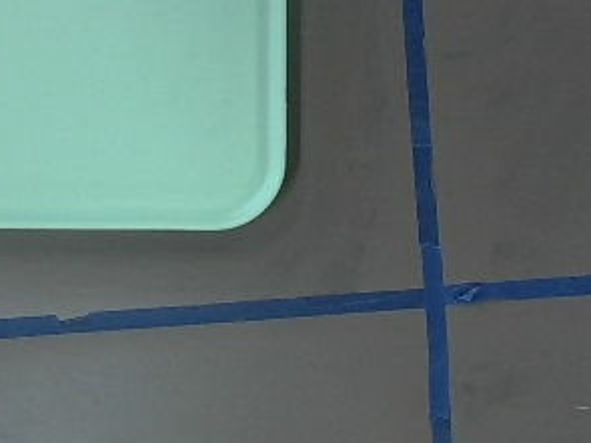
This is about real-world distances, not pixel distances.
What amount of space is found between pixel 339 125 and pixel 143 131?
9.8 cm

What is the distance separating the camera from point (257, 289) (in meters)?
0.473

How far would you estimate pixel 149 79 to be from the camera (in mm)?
474

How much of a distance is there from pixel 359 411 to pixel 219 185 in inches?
5.34

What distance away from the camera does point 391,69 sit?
0.474m

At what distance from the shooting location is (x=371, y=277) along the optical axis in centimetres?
47.2

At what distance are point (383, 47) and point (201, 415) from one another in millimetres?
208

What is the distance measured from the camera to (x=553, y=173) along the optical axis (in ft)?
1.548

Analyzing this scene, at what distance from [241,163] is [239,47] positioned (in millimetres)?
58

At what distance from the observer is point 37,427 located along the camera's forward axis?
18.61 inches

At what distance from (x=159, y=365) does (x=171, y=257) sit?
0.182 feet

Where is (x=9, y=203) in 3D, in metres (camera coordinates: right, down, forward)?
(-0.143, -0.009, 0.473)

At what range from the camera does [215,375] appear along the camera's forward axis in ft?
1.549

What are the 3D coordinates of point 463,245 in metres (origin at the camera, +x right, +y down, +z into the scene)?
(0.086, 0.012, 0.472)

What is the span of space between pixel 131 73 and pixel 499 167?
0.191 meters

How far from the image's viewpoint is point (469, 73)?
1.553 ft

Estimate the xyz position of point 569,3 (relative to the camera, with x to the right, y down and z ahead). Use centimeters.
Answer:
(13.8, -11.0, 47.3)

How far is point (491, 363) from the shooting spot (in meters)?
0.470
